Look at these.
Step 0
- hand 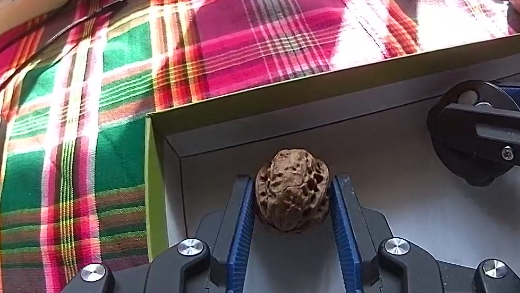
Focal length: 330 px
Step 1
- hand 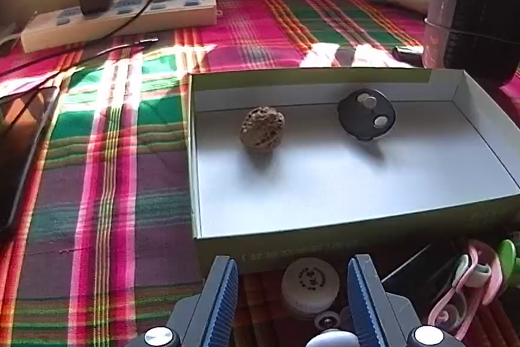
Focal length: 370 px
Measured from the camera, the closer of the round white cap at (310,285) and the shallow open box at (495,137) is the round white cap.
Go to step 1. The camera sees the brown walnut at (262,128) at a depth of 233mm.
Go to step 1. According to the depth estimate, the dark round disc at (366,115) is 264mm from the camera.
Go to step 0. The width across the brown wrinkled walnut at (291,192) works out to 25mm.
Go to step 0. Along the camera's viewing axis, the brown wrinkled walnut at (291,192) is 101mm out.
